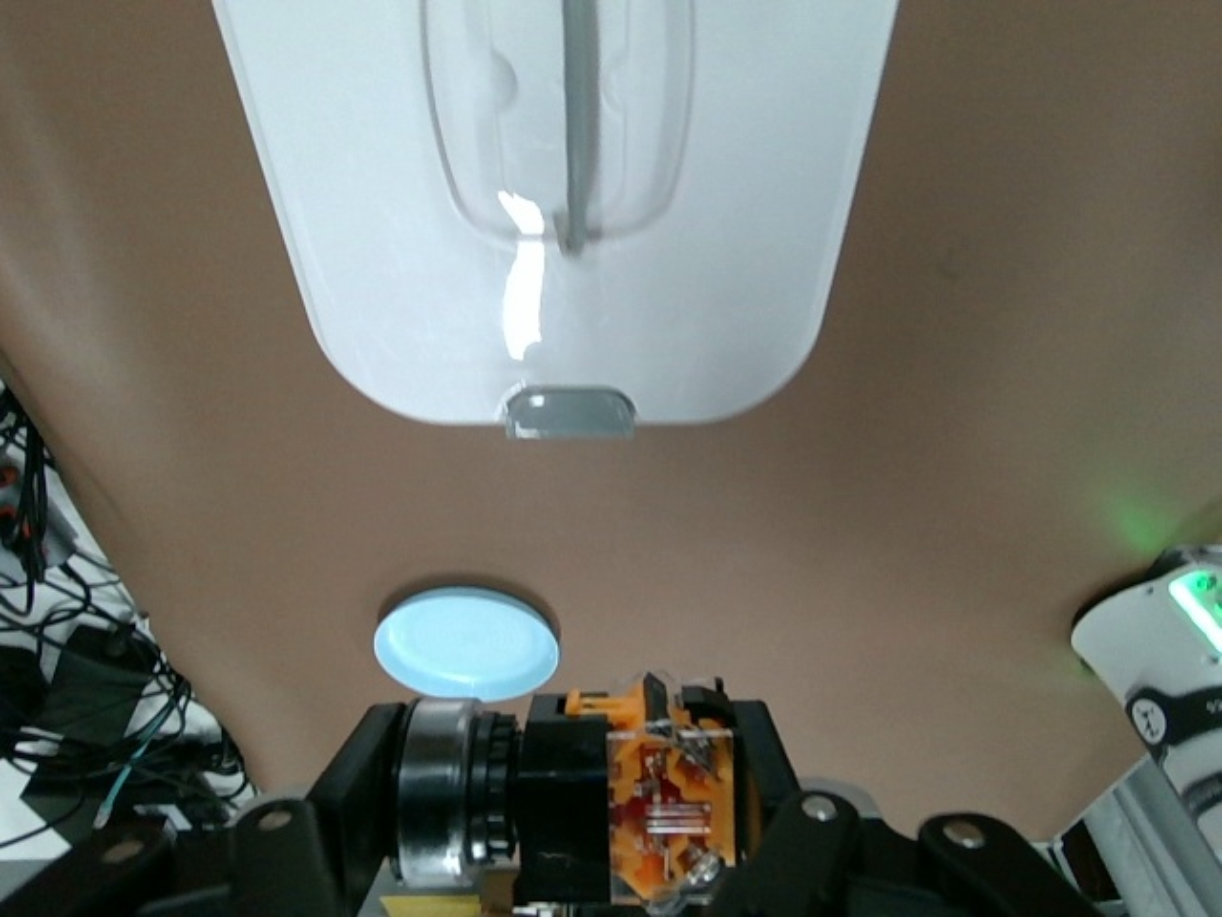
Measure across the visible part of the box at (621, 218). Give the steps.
True span ≈ 23.6 cm
Opposite edges: (277, 218), (846, 218)
Span in the image = 846 − 277 = 569 px
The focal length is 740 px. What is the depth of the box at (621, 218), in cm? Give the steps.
Distance from the camera = focal length × true span / span in the image = 740 × 23.6 / 569 = 30.7 cm
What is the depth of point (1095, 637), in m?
0.738
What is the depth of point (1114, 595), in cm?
73.6
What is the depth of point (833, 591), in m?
0.723
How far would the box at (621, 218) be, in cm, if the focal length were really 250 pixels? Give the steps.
Distance from the camera = focal length × true span / span in the image = 250 × 23.6 / 569 = 10.4 cm
